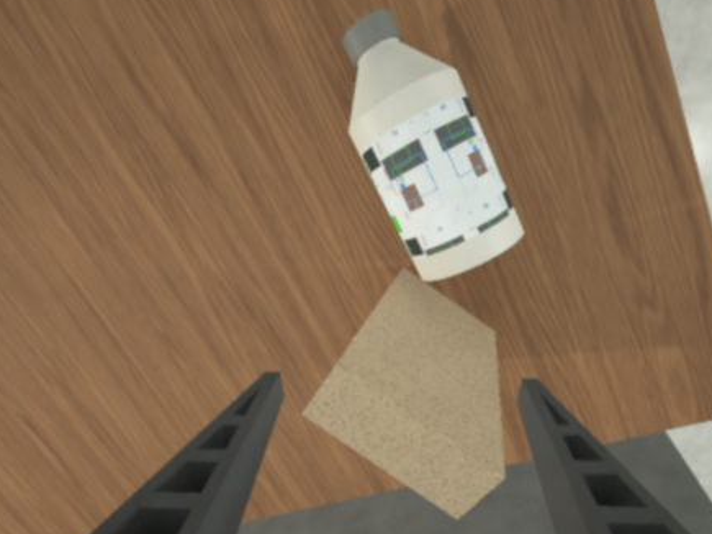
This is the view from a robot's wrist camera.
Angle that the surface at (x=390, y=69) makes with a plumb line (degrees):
51
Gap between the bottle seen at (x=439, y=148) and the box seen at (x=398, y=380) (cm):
1.4
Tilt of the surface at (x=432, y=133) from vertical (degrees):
69
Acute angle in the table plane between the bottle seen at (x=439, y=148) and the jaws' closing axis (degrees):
62
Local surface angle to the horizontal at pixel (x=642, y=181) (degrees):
0
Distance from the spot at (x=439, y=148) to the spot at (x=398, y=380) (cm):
11.7
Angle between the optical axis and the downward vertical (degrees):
23
